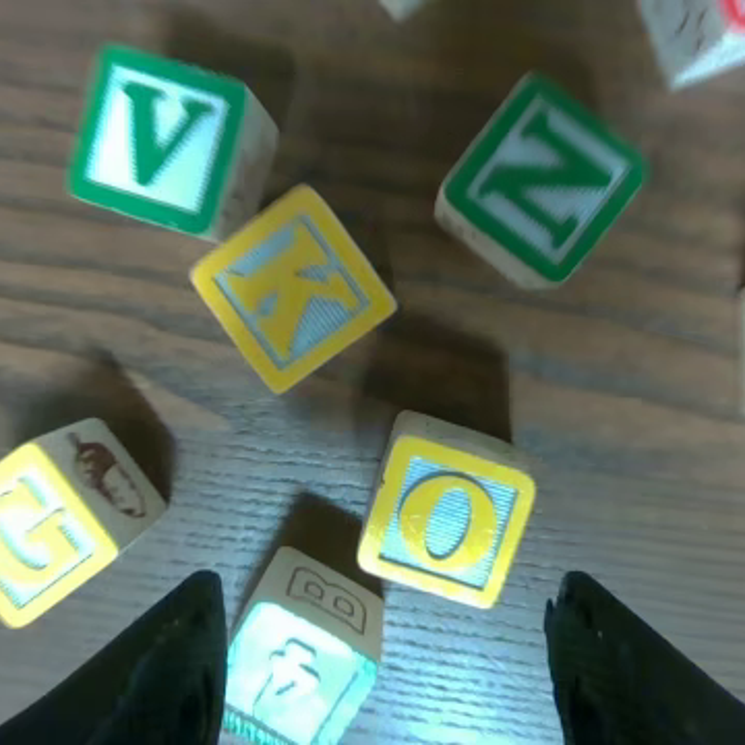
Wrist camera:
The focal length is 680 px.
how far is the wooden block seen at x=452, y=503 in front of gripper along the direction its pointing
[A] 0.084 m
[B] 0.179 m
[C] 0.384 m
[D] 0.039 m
D
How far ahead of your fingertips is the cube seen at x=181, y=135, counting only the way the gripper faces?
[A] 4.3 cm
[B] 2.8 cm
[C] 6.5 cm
C
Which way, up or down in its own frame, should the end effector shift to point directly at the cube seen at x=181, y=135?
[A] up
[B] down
A
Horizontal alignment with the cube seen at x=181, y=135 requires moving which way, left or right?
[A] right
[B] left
B
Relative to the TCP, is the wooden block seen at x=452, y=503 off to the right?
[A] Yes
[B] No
A
